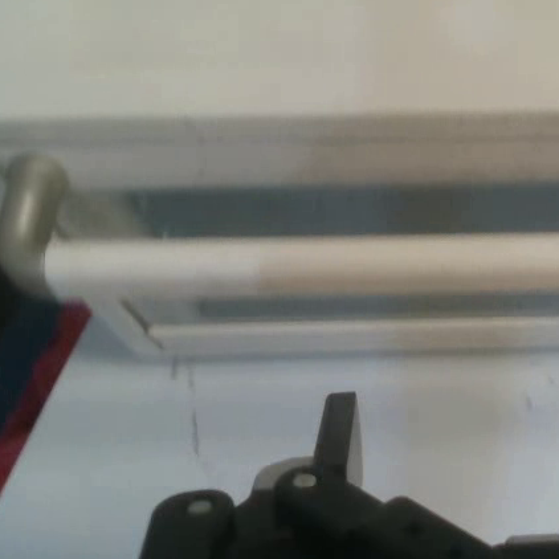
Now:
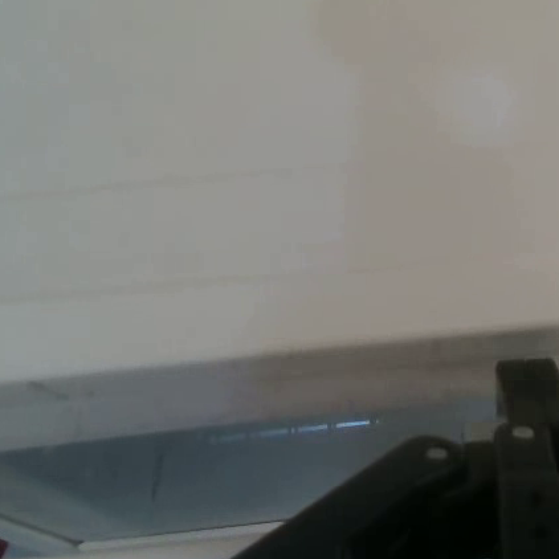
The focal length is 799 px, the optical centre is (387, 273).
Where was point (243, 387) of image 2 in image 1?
[324, 148]
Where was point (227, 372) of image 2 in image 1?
[317, 132]
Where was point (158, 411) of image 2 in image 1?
[262, 163]
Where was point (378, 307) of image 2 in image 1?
[425, 94]
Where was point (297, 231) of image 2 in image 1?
[370, 39]
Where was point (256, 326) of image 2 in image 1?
[340, 99]
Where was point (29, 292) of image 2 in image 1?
[183, 65]
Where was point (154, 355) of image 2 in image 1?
[270, 112]
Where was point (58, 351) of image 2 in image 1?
[205, 104]
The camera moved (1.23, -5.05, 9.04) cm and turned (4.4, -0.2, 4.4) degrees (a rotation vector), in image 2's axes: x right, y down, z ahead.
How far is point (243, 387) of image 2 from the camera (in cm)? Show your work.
In image 1: (324, 148)
Lens distortion: small
Without the rotation = (324, 148) rotated by (-4.4, 0.2, -4.4) degrees = (320, 215)
Shift in y = 215 - 387 = -172 px
Pixels from centre = 215 - 273 = -58 px
Depth = (focal length · move down - pixels from centre · move ahead) / shift = (799 · (-5.05) - (-58) · 9.04) / (-172) = (-4034.95 - (-524.32)) / (-172) = -3510.63 / (-172) = 20.4 cm
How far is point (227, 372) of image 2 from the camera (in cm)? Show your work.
In image 1: (317, 132)
Lens distortion: small
Without the rotation = (317, 132) rotated by (-4.4, 0.2, -4.4) degrees = (312, 200)
Shift in y = 200 - 372 = -172 px
Pixels from centre = 200 - 273 = -73 px
Depth = (focal length · move down - pixels from centre · move ahead) / shift = (799 · (-5.05) - (-73) · 9.04) / (-172) = (-4034.95 - (-659.92)) / (-172) = -3375.03 / (-172) = 19.6 cm
